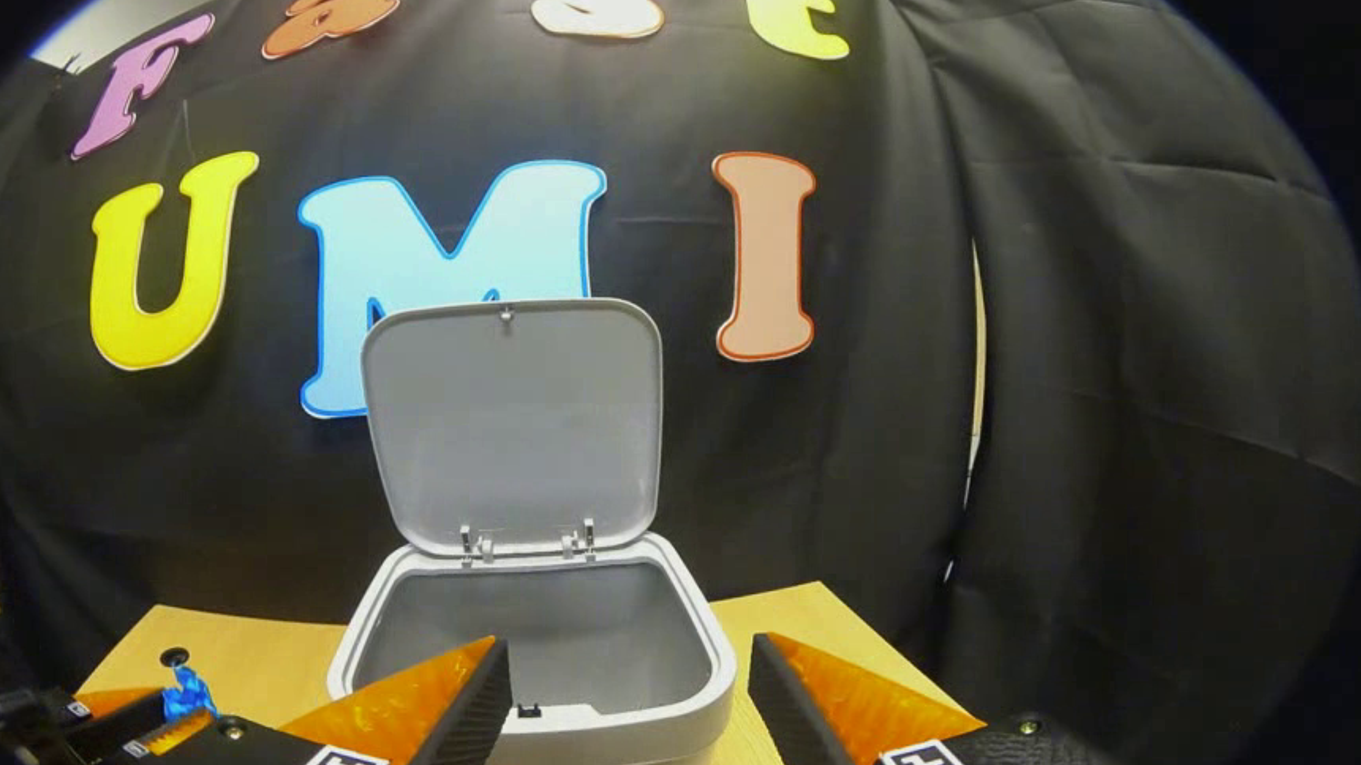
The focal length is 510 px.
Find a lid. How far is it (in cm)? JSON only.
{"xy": [512, 386], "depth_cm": 29.7}
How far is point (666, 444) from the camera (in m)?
0.601
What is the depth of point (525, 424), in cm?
30.9
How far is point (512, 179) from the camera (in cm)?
46.9
